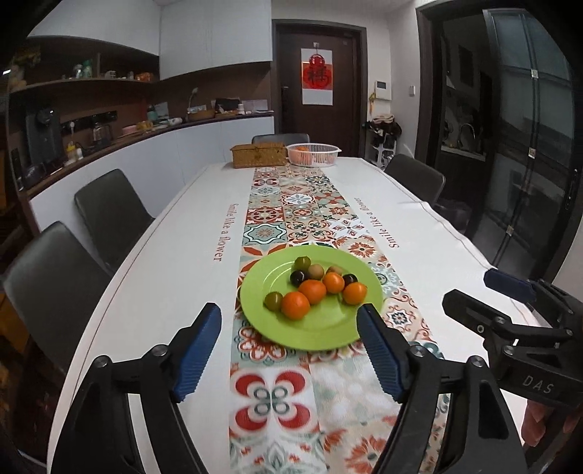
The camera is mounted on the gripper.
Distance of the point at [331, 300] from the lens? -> 338 mm
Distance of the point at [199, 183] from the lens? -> 864 mm
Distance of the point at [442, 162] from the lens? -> 1674 mm
